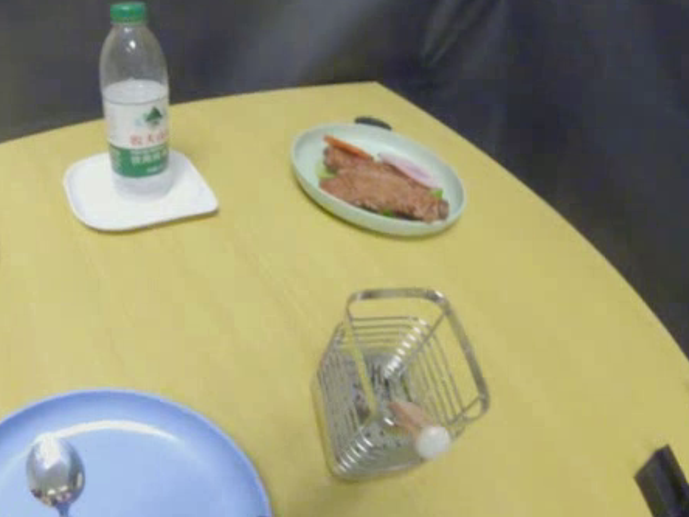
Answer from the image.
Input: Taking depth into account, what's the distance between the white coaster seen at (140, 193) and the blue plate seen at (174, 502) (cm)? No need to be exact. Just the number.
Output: 34
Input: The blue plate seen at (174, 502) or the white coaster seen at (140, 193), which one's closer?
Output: blue plate
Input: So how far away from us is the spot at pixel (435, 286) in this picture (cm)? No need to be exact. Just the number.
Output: 50
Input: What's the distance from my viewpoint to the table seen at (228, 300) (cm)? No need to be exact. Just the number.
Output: 41
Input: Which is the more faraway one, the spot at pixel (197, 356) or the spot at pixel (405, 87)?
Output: spot at pixel (405, 87)
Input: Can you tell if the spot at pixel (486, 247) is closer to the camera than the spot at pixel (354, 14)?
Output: yes
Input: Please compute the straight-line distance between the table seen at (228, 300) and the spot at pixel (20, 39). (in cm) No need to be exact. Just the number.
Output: 49
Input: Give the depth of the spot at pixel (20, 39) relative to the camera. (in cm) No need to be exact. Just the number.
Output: 51
